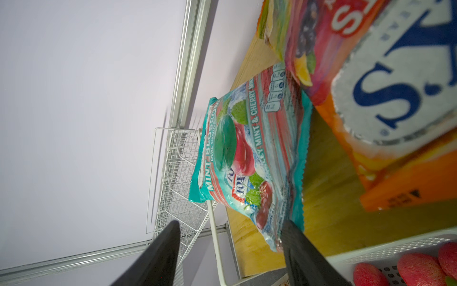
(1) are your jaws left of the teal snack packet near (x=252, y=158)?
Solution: yes
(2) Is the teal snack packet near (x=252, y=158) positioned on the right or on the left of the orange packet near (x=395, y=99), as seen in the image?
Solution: left
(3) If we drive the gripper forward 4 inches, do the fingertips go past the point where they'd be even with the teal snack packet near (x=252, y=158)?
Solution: yes
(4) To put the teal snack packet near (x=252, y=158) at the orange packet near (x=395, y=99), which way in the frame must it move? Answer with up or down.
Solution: up
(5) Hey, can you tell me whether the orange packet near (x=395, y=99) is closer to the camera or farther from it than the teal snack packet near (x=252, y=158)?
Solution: closer
